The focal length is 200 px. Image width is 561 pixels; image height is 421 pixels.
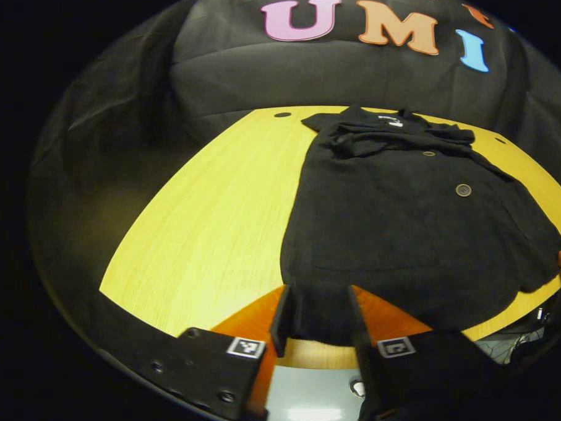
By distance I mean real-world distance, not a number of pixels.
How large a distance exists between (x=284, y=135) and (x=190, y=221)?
177 mm

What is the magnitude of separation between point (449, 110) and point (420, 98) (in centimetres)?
12.1

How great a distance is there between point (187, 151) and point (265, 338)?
0.742 m

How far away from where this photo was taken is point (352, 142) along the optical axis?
0.564 ft

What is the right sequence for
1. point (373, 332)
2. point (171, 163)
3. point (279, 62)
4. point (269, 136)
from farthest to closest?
1. point (171, 163)
2. point (279, 62)
3. point (269, 136)
4. point (373, 332)

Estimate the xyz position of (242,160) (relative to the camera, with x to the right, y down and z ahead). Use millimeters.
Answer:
(-44, -61, 206)

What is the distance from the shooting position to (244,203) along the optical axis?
0.152 m

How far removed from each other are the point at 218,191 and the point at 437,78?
0.671m

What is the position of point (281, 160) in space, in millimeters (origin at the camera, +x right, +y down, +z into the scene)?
(-1, -59, 196)

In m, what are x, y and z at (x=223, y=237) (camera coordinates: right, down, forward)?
(-0.039, 0.020, 0.129)

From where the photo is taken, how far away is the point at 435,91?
1.118 feet

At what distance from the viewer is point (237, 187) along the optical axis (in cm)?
16.8

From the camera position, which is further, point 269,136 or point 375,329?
point 269,136

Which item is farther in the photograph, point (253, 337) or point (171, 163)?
point (171, 163)

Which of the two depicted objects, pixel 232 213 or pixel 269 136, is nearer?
pixel 232 213

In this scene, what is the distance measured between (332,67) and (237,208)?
0.529 metres

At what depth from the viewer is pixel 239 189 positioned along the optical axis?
16.7cm

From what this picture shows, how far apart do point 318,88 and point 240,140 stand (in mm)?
374

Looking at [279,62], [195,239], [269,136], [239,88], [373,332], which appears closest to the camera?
[373,332]

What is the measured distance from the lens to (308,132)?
247 millimetres

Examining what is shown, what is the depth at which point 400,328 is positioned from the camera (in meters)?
0.060

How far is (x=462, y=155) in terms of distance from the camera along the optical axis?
0.463 feet

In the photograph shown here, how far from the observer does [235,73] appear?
443 millimetres
